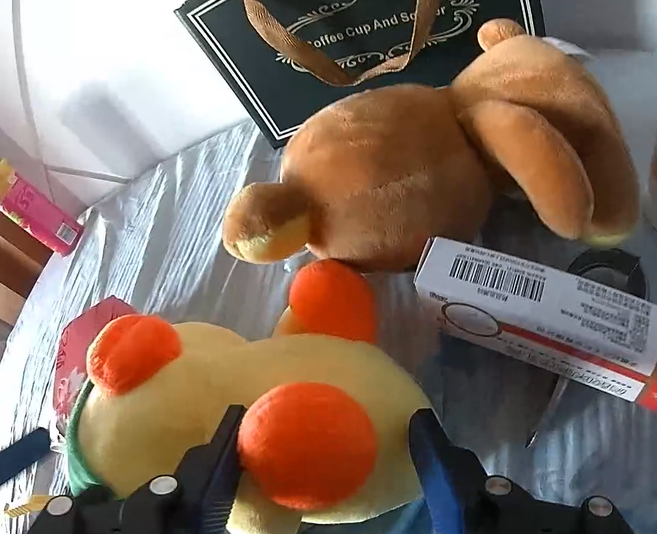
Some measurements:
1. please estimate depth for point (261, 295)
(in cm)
25.2 centimetres.
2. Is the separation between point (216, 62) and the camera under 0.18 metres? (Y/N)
N.
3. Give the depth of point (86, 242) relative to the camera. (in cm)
49.2 centimetres.
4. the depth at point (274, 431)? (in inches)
3.4 inches.
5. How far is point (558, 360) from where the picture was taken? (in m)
0.120 metres.
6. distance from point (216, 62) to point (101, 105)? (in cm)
29.1 centimetres.
